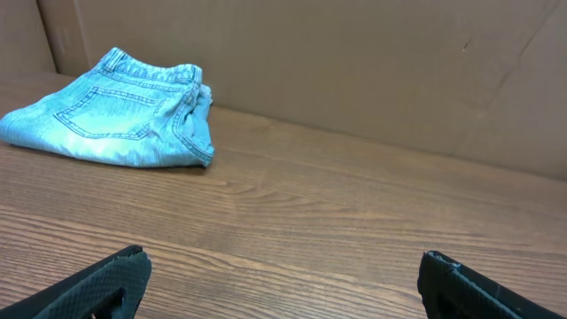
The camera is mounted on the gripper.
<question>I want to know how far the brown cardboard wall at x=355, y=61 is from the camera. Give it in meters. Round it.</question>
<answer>Approximately 0.53 m.</answer>
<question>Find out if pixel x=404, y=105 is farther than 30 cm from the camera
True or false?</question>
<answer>true</answer>
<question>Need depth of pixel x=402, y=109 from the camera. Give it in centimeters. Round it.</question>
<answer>That's 58 cm.</answer>
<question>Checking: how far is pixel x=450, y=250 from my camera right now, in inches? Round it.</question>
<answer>Roughly 14 in.</answer>
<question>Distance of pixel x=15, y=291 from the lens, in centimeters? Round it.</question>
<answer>It's roughly 23 cm from the lens.</answer>
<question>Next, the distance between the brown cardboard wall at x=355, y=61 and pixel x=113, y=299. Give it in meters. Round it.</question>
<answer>I'd say 0.54 m.</answer>
